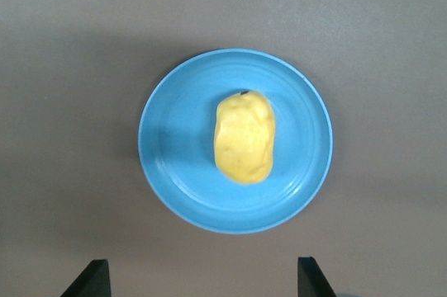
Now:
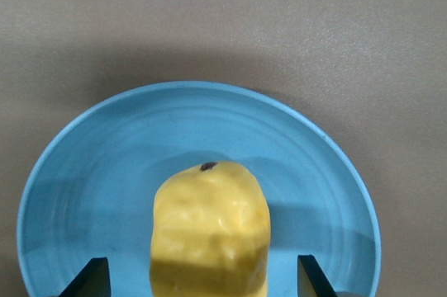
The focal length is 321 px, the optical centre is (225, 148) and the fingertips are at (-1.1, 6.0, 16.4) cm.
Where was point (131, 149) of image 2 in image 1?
[199, 86]
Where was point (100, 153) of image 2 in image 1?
[182, 89]
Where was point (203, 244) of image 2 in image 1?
[243, 128]
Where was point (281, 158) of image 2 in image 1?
[281, 93]
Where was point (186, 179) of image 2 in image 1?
[234, 98]
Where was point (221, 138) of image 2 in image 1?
[249, 81]
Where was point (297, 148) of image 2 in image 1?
[290, 86]
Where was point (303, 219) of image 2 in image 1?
[292, 126]
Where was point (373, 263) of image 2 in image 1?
[329, 148]
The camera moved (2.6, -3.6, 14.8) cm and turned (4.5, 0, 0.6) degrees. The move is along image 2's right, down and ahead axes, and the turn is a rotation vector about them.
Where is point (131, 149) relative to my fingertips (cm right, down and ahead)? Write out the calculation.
Same point in image 1: (199, 86)
Lens distortion: small
Without the rotation = (199, 86) rotated by (-4.5, 0, -0.6) degrees = (199, 112)
Parallax in x = 199 − 131 = 68 px
Pixels from centre = 199 − 225 = -26 px
Depth = (focal length × move right − pixels from centre × move ahead) / parallax = (321 × 2.6 − (-26) × 14.8) / 68 = (834.6 − (-384.8)) / 68 = 1219.4 / 68 = 17.9 cm
Right of the camera = (x − centre x) × depth / focal length = (131 − 225) × 17.9 / 321 = -5.2 cm
Down from the camera = (y − centre y) × depth / focal length = (149 − 148) × 17.9 / 321 = 0.1 cm
From the fingertips = (right, down, depth) − fingertips = (-5.2, 0.1, 17.9) − (-1.1, 6.0, 16.4) = (-4.1, -5.9, 1.5) cm
Between the fingers? no
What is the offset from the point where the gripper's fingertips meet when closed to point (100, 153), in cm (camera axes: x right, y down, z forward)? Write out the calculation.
Same point in image 1: (182, 89)
Lens distortion: small
Without the rotation = (182, 89) rotated by (-4.5, 0, -0.6) degrees = (182, 115)
Parallax in x = 182 − 100 = 82 px
Pixels from centre = 182 − 225 = -43 px
Depth = (focal length × move right − pixels from centre × move ahead) / parallax = (321 × 2.6 − (-43) × 14.8) / 82 = (834.6 − (-636.4)) / 82 = 1471 / 82 = 17.9 cm
Right of the camera = (x − centre x) × depth / focal length = (100 − 225) × 17.9 / 321 = -7.0 cm
Down from the camera = (y − centre y) × depth / focal length = (153 − 148) × 17.9 / 321 = 0.3 cm
From the fingertips = (right, down, depth) − fingertips = (-7.0, 0.3, 17.9) − (-1.1, 6.0, 16.4) = (-5.9, -5.7, 1.5) cm
Between the fingers? no
